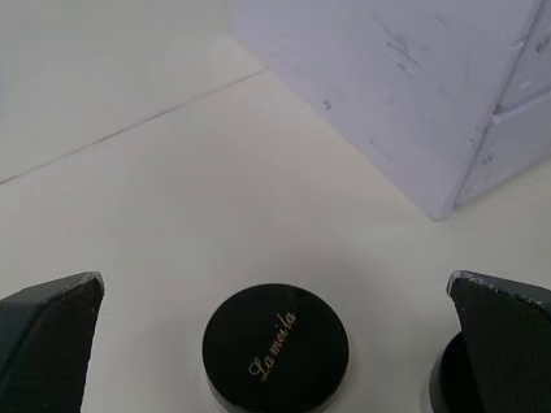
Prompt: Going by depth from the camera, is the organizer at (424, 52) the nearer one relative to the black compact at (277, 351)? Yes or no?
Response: No

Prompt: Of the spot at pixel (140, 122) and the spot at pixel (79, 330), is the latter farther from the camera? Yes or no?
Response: No

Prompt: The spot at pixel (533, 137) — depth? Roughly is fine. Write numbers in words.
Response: Twenty-four centimetres

